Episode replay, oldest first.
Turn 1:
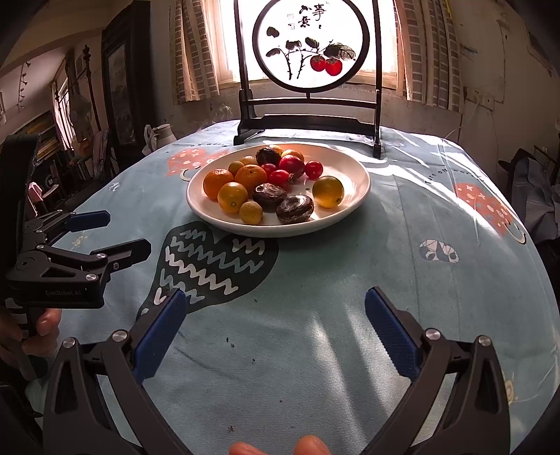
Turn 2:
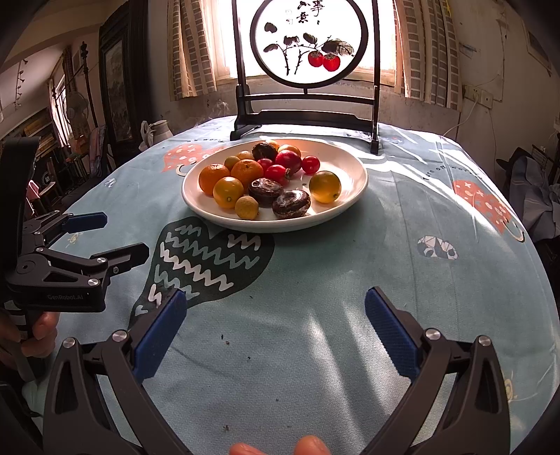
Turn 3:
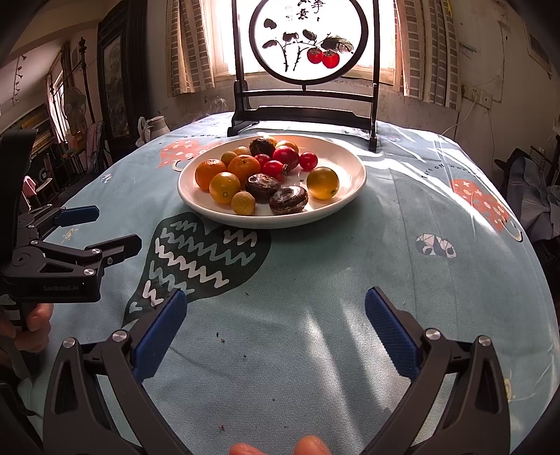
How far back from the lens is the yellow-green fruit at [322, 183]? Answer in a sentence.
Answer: That's 237 millimeters.
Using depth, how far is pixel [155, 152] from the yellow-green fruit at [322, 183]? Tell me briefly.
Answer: Estimated: 416 millimeters.
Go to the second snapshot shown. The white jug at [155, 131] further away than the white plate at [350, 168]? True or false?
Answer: True
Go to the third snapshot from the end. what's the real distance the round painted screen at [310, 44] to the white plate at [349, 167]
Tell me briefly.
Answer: Approximately 336 millimeters.
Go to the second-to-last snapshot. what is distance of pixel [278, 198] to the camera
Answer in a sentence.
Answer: It's about 242 millimeters away.
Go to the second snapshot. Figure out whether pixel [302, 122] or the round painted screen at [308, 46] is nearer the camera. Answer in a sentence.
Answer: The round painted screen at [308, 46] is the nearer one.
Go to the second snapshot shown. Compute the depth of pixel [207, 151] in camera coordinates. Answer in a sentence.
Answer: Its depth is about 451 millimeters.
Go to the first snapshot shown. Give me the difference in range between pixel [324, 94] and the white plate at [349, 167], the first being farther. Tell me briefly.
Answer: 628 millimeters.
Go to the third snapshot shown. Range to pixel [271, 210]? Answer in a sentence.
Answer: It's about 243 millimeters away.
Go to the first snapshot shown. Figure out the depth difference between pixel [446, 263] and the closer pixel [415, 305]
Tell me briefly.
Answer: About 23 millimeters.
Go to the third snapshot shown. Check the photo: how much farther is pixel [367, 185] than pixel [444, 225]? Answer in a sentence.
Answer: Depth difference is 84 millimeters.
